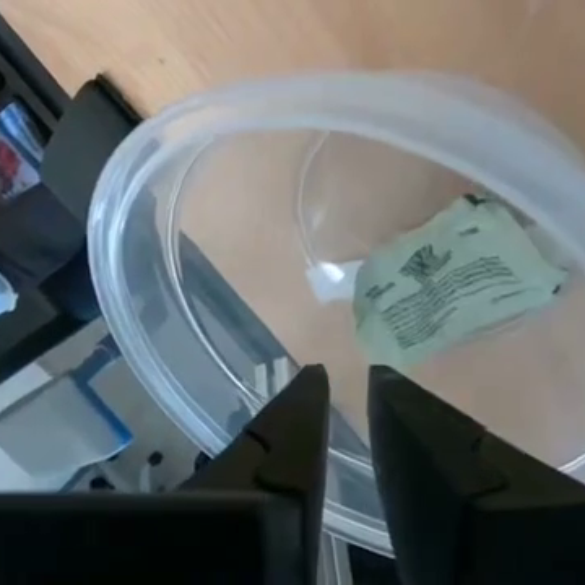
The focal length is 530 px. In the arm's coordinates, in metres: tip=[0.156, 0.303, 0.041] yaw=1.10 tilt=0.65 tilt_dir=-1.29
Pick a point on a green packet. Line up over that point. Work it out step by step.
Green packet: pixel (462, 273)
Going straight down, the gripper lands at: (408, 279)
Error right in the picture ≈ 0.012 m
Error up in the picture ≈ 0.006 m
Picture right, in the arm's axes = (cos(yaw), sin(yaw)) = (cos(1.10), sin(1.10)) = (0.454, 0.891)
Picture up, in the arm's axes = (-sin(yaw), cos(yaw)) = (-0.891, 0.454)
Move = error right × picture right + error up × picture up = 0.012 × (0.454, 0.891) + 0.006 × (-0.891, 0.454) = (0.000, 0.013) m
New position = tip + move = (0.156, 0.303) + (0.000, 0.013) = (0.156, 0.316) m
Distance to move = √(0.000² + 0.013²) = 0.013 m
Lined up before the move (within 0.02 m)? 0.013 < 0.02, so yes
